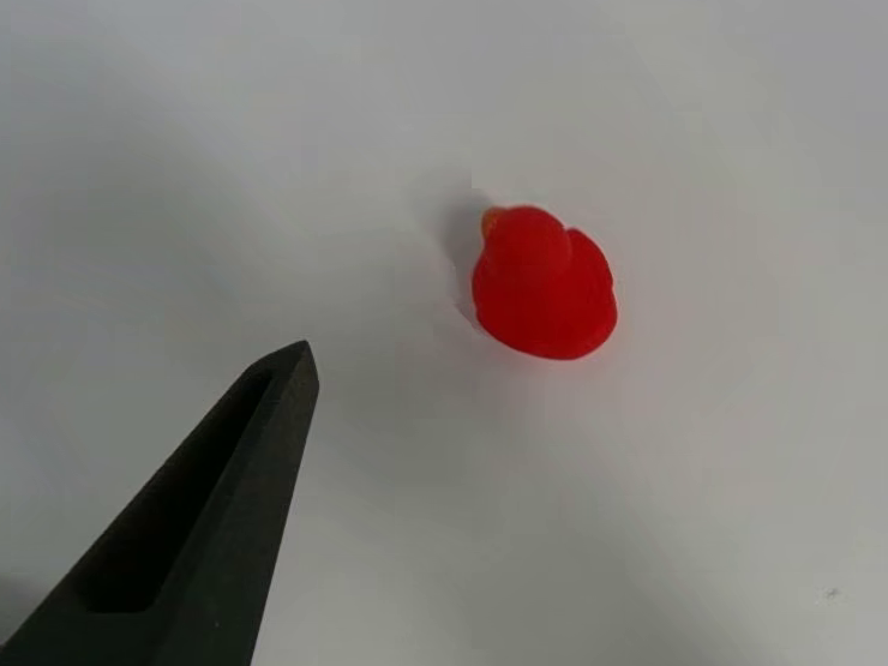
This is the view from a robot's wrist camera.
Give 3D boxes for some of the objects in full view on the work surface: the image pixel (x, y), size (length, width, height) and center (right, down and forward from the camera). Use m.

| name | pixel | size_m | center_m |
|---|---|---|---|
| red rubber duck | [541, 287] | [0.045, 0.037, 0.043] | [0.032, -0.012, 0.248] |

